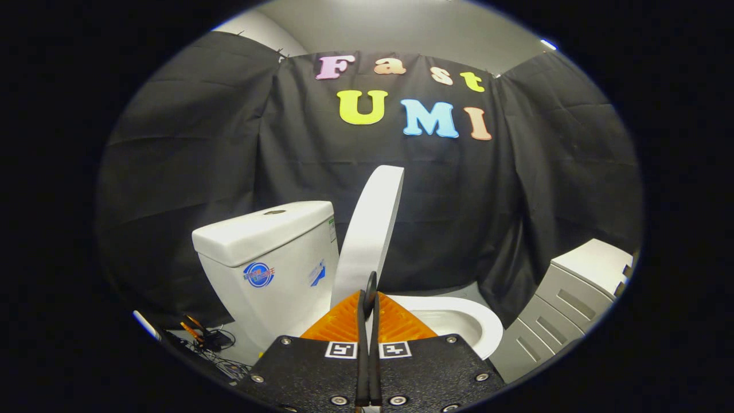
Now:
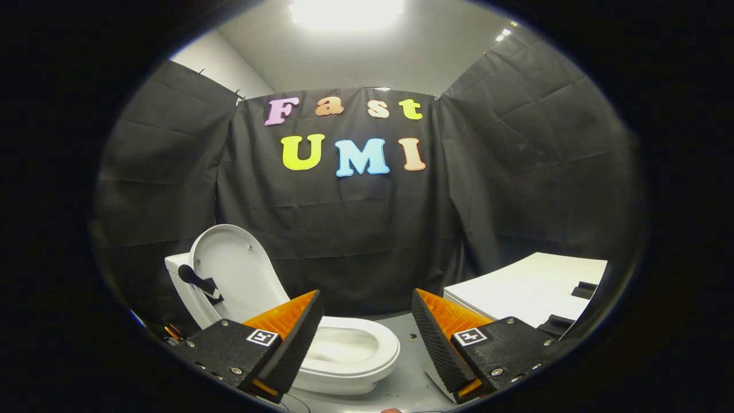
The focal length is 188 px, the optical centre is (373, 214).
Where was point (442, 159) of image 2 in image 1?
[505, 134]
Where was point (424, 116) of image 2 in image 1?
[485, 90]
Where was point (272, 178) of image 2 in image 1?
[326, 131]
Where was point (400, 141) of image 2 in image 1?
[466, 109]
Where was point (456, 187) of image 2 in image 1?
[520, 163]
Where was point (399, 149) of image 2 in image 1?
[466, 117]
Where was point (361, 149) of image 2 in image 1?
[429, 110]
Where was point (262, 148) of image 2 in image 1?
[314, 101]
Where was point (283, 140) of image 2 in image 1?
[339, 93]
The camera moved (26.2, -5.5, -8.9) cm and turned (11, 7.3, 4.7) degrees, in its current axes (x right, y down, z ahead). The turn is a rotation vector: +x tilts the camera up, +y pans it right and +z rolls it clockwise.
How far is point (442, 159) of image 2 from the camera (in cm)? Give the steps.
Match in image 1: (505, 134)
Lens distortion: too large to triangulate
Depth by eye: about 135.9 cm
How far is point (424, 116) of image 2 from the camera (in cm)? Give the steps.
Match in image 1: (485, 90)
Lens distortion: too large to triangulate
Depth by eye: about 144.5 cm
